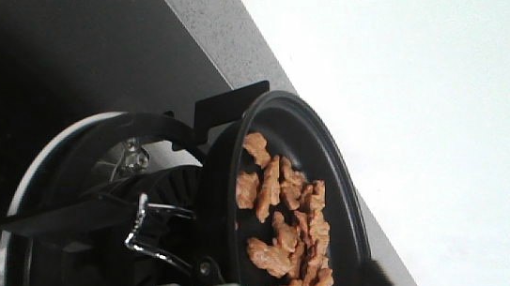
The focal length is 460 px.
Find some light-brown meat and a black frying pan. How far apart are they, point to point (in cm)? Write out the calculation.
Light-brown meat: pixel (271, 259), depth ≈ 21.7 cm
Black frying pan: pixel (294, 132), depth ≈ 25.7 cm
Difference in the image plane ≈ 6.8 cm
Depth difference = 25.7 - 21.7 = 4.0 cm
Distance = √(difference in the image plane² + depth difference²) = √(6.8² + 4.0²) = 7.9 cm
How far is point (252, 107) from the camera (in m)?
0.196
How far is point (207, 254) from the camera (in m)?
0.160
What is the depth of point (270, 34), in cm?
42.7
